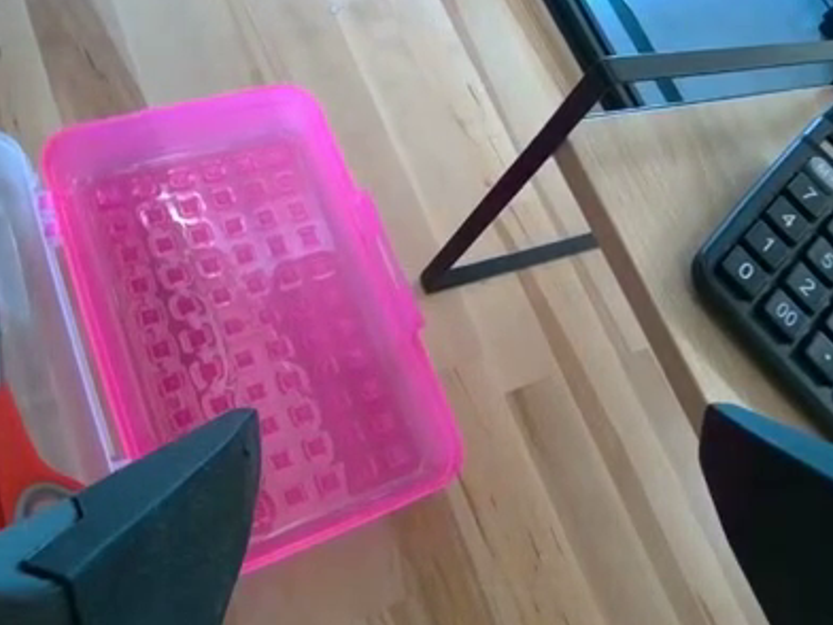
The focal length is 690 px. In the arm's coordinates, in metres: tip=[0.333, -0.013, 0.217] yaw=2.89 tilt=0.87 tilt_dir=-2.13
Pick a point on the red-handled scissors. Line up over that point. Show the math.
Red-handled scissors: pixel (13, 483)
Where the gripper would land: (268, 575)
Gap right in the picture ≈ -0.105 m
Gap up in the picture ≈ 0.029 m
Picture right, in the arm's axes = (cos(yaw), sin(yaw)) = (cos(2.89), sin(2.89)) = (-0.969, 0.249)
Picture up, in the arm's axes = (-sin(yaw), cos(yaw)) = (-0.249, -0.969)
Move = gap right × picture right + gap up × picture up = -0.105 × (-0.969, 0.249) + 0.029 × (-0.249, -0.969) = (0.095, -0.054) m
New position = tip + move = (0.333, -0.013) + (0.095, -0.054) = (0.428, -0.067) m
Length of the move = √(0.095² + (-0.054)²) = 0.109 m
Lined up to begin with (within 0.02 m)? 0.109 ≥ 0.02, so no
